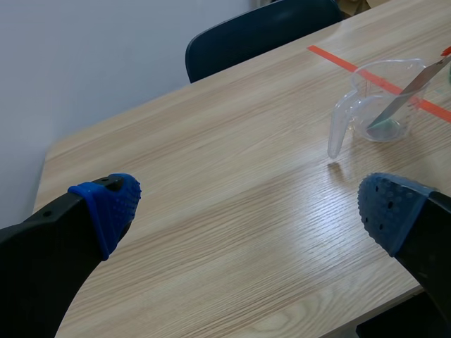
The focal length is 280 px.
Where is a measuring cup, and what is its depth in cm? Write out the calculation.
Location: (378, 82)
Edges: (363, 65), (385, 140)
Span in the image = √((385 − 363)² + (140 − 65)²) = 78 px
Physical span ≈ 11.2 cm
Depth = focal length × physical span / span in the image = 280 × 11.2 / 78 = 40.2 cm
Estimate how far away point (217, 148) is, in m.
0.49
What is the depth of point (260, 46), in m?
0.72
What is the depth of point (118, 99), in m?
0.82
